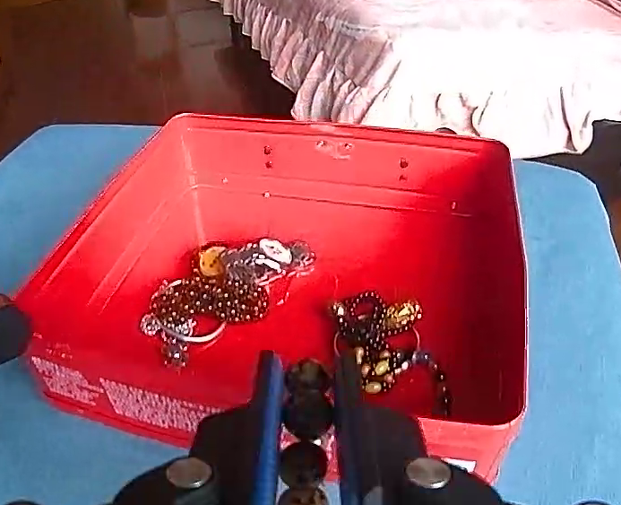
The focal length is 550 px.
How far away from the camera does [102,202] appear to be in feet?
1.06

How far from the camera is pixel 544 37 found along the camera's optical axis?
38.36 inches

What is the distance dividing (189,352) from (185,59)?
213.2 cm

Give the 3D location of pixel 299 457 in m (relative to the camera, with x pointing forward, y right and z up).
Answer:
(0.114, -0.002, -0.044)

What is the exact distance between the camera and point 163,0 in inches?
122.21

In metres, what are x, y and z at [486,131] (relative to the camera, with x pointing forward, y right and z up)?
(0.984, 0.331, 0.226)

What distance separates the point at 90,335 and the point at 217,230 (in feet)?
0.41

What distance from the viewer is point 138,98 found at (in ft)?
6.25

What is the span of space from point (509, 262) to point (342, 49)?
85.5cm

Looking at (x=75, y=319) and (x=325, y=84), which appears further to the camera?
(x=325, y=84)

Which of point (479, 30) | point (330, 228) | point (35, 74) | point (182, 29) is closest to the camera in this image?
point (330, 228)

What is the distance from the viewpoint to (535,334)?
315mm

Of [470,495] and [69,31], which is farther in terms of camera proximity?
[69,31]

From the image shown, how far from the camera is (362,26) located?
979 millimetres

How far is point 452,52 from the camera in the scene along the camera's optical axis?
3.050 ft

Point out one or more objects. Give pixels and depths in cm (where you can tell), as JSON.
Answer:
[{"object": "blue table", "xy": [573, 274], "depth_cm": 35.4}, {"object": "brown bead bracelet", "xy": [305, 471]}, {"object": "red box", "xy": [511, 274]}]

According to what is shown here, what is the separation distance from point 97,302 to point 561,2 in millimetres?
1252

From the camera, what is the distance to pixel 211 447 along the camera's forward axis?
86 millimetres
